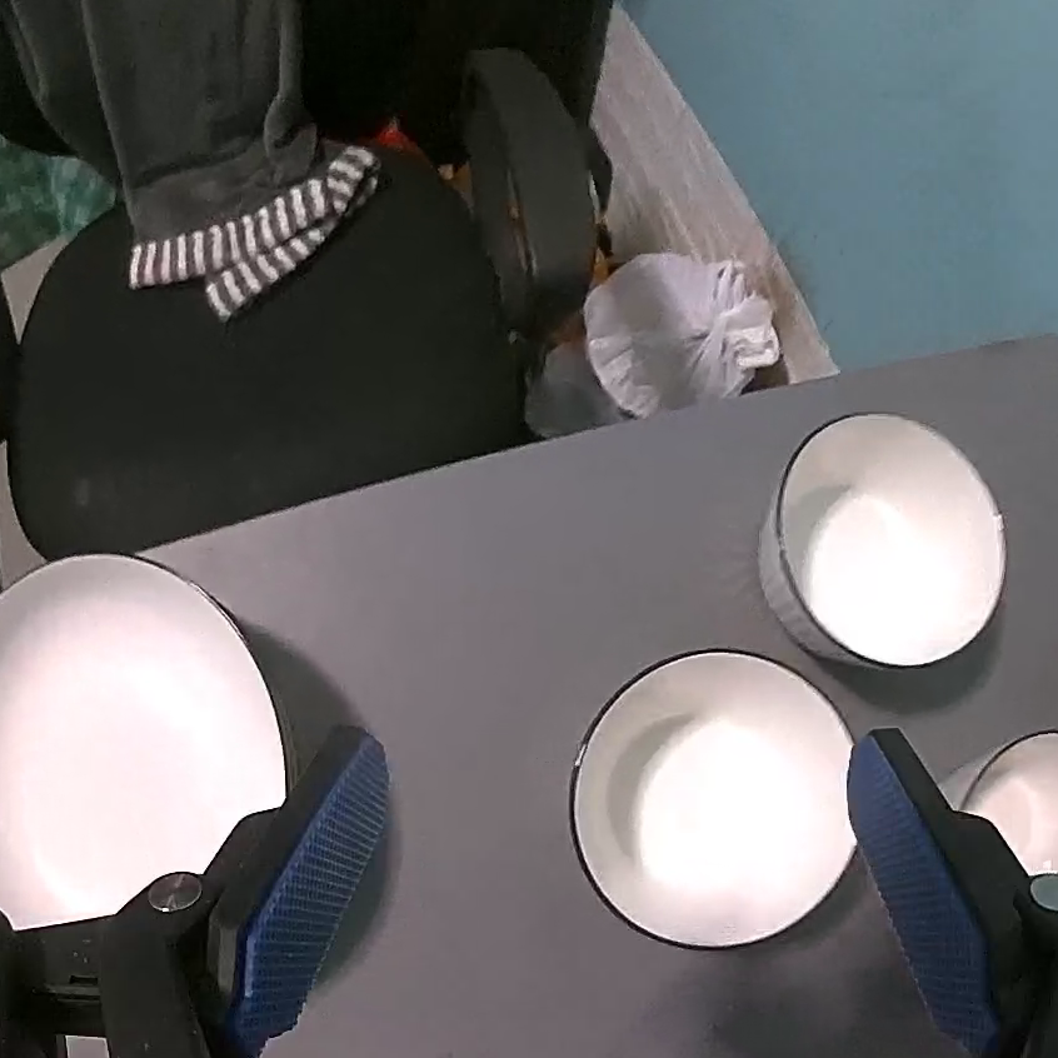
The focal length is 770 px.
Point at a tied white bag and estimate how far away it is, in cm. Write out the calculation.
Pixel: (677, 330)
Edges: (587, 348), (770, 308)
Apparent size = √((770 - 587)² + (348 - 308)²) = 187 px
Actual size ≈ 20.0 cm
Distance from the camera = focal length · actual size / apparent size = 770 · 20.0 / 187 = 82.4 cm
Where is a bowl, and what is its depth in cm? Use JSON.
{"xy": [884, 539], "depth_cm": 35.7}
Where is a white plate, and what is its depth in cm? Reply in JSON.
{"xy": [106, 719], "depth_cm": 27.4}
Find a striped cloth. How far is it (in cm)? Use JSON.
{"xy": [253, 251], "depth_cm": 59.8}
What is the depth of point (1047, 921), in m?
0.067
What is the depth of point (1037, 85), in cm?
38.5
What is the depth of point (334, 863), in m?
0.091
